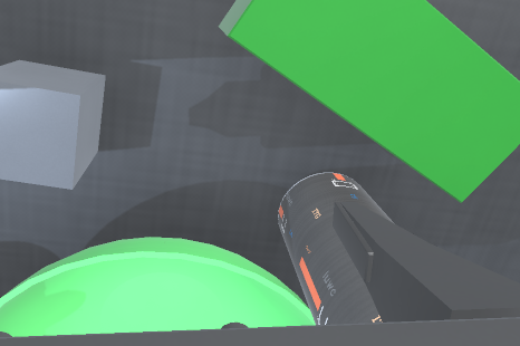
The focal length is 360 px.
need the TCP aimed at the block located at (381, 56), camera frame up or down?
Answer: up
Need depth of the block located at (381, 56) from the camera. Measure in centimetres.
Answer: 13.1
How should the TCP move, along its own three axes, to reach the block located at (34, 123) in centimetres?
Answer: left by 5.8 / up by 1.6 / forward by 4.6
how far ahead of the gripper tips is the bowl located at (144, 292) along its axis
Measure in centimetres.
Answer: 8.6
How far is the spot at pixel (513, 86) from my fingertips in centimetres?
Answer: 13.7
